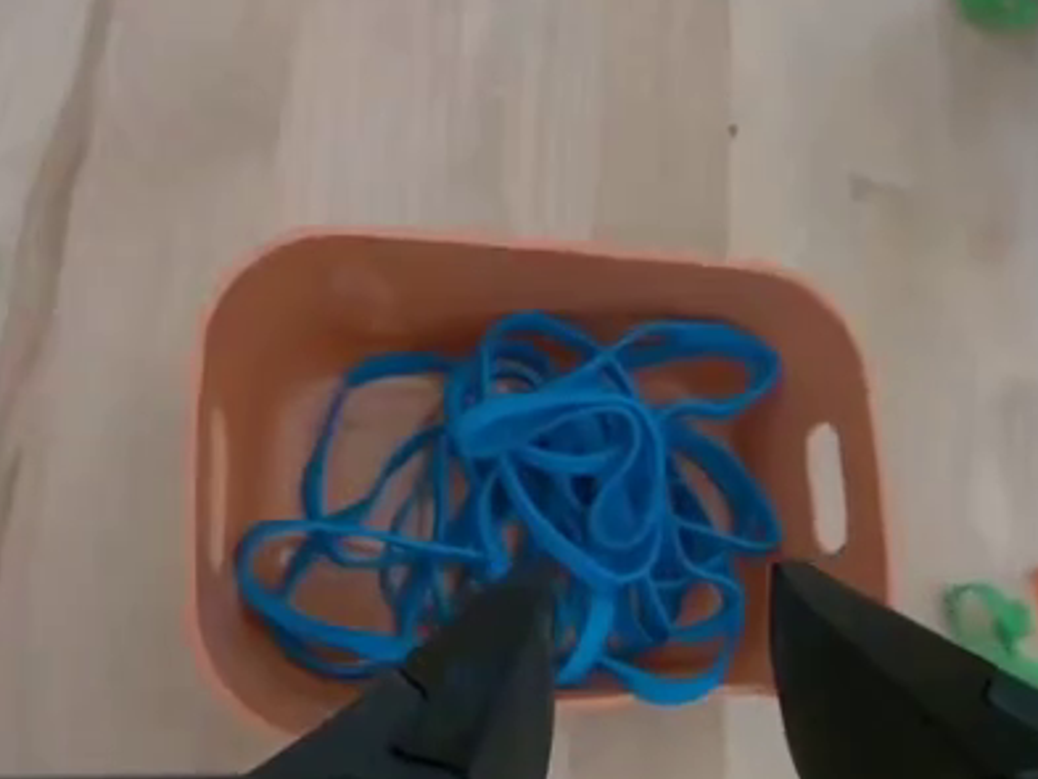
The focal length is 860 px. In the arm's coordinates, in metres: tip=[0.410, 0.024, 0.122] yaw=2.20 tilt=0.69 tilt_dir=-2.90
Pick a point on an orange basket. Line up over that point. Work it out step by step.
Orange basket: at (349, 297)
Where the gripper would land: (475, 644)
Offset right in the image ≈ -0.040 m
Offset up in the image ≈ 0.075 m
Image right, in the arm's axes = (cos(yaw), sin(yaw)) = (cos(2.20), sin(2.20)) = (-0.589, 0.808)
Image up, in the arm's axes = (-sin(yaw), cos(yaw)) = (-0.808, -0.589)
Move = offset right × image right + offset up × image up = -0.040 × (-0.589, 0.808) + 0.075 × (-0.808, -0.589) = (-0.037, -0.076) m
Goal = tip + move = (0.410, 0.024) + (-0.037, -0.076) = (0.373, -0.052) m
Length of the move = √((-0.037)² + (-0.076)²) = 0.085 m
Already lined up (within 0.02 m)? 0.085 ≥ 0.02, so no
